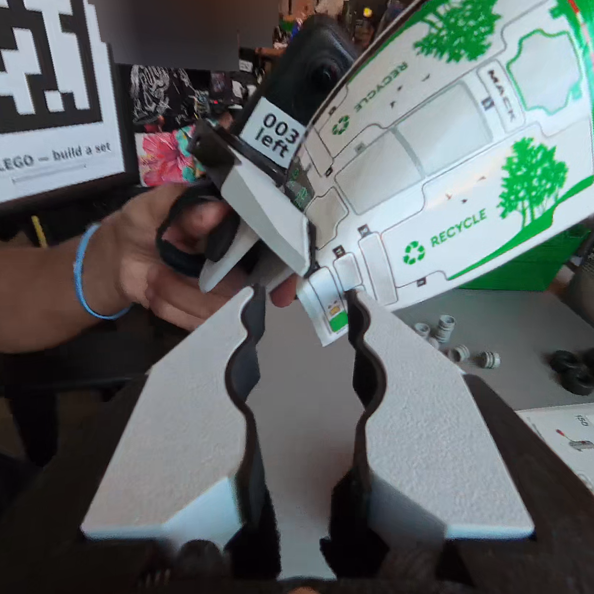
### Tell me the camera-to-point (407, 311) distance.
52.7 centimeters

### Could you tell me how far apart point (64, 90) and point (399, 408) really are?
58.9 centimeters

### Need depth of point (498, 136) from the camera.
12.7 centimeters

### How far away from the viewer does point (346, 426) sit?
36.2 centimeters

